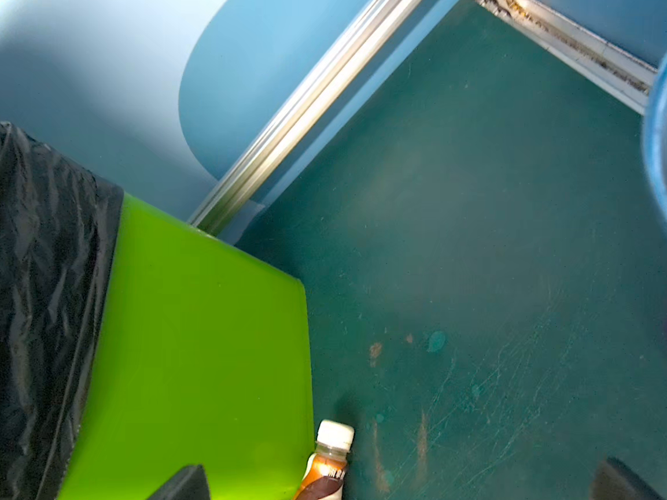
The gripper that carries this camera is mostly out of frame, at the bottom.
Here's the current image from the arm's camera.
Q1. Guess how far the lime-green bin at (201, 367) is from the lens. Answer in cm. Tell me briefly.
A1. 32.0 centimetres from the camera.

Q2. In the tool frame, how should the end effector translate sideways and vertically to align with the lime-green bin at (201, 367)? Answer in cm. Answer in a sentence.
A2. Shift 15.0 centimetres left and 12.7 centimetres down.

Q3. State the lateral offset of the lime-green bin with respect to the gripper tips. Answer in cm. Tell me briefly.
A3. Should be 15.0 centimetres left.

